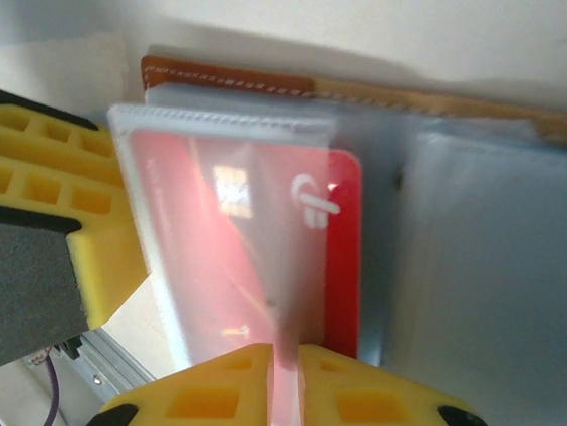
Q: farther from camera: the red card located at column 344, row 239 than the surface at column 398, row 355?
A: no
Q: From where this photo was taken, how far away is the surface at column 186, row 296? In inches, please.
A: 4.2in
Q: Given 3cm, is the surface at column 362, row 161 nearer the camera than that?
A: no
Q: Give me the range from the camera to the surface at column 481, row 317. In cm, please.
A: 7.7cm
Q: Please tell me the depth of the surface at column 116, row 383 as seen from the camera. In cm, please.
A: 29.8cm
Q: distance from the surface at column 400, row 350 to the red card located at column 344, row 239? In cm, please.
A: 3.8cm
